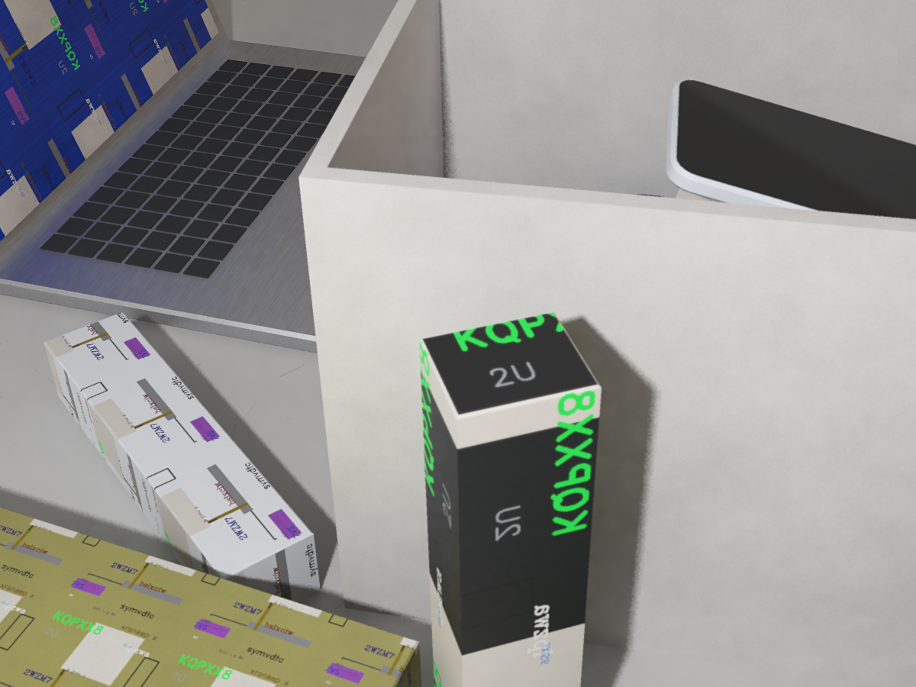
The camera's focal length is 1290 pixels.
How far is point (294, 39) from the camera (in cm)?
102.5
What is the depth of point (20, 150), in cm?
78.6
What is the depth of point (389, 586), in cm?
55.3
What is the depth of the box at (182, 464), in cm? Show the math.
Physical span ≈ 5.5 cm
Endpoints: (137, 504), (223, 430)
Span in pixels = √((223 - 137)² + (504 - 430)²) = 113 px
Distance = focal length × physical span / span in pixels = 1290 × 5.5 / 113 = 62.8 cm
